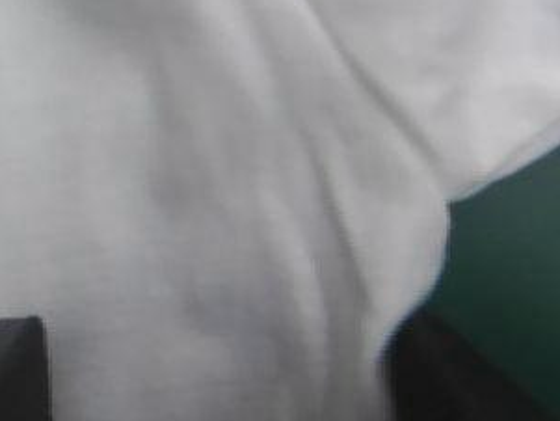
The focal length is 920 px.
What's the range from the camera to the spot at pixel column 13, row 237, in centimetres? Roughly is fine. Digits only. 12
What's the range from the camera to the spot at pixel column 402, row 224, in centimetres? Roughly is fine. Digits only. 12
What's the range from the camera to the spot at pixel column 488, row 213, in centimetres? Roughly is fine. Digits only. 13
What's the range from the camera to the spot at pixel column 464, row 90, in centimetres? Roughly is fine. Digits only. 12
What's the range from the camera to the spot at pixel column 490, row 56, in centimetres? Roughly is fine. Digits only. 12
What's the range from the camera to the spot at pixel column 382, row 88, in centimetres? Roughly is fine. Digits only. 12
